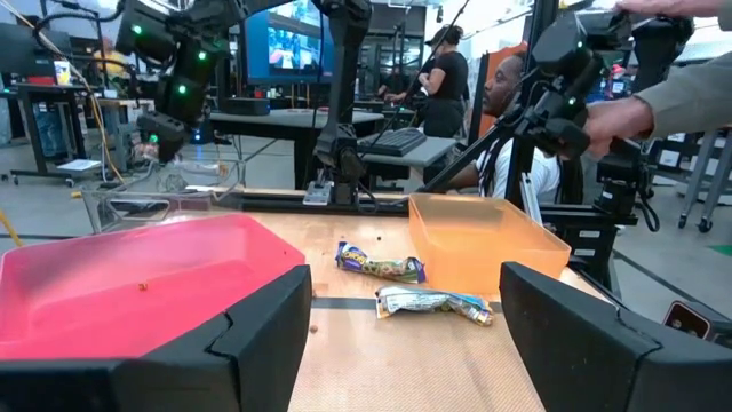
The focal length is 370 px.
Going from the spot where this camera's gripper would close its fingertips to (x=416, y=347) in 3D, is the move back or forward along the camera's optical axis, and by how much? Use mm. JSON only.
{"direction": "forward", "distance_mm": 273}

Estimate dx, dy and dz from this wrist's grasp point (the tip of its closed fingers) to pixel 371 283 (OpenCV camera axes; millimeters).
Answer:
(-7, 80, 392)

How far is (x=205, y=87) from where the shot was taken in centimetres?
56.9

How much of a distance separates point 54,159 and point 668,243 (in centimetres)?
622.0

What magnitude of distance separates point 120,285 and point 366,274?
30.9cm

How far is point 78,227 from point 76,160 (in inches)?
74.62

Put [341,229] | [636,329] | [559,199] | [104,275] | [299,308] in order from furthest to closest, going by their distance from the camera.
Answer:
[559,199], [341,229], [104,275], [299,308], [636,329]

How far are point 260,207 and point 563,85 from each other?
1.912 ft

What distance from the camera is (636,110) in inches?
19.89

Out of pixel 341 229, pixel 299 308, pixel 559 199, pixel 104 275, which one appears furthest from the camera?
pixel 559 199

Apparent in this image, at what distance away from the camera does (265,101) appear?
1.290 m

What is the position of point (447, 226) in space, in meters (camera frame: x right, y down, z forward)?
(0.154, 0.032, 0.722)

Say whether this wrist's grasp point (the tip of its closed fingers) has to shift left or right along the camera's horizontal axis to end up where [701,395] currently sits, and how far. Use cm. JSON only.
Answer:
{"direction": "right", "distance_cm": 3.3}

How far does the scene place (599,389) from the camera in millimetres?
66

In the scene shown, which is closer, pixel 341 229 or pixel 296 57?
pixel 341 229

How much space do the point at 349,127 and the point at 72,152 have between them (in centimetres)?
477.4

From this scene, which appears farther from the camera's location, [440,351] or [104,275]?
[104,275]

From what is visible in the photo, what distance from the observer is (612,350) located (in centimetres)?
6.3

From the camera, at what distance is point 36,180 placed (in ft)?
12.855

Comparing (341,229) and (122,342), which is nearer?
(122,342)

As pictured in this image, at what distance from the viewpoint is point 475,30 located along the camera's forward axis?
5103mm

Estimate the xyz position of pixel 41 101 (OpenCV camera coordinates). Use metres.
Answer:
(-3.366, -1.115, 3.766)

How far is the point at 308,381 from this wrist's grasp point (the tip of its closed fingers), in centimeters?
26.5

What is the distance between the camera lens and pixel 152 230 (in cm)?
46.0

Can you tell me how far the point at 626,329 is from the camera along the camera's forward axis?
65mm

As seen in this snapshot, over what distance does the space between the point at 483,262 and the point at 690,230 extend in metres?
4.360

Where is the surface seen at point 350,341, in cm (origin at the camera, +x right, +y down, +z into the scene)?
(-1.9, 13.7, 38.5)
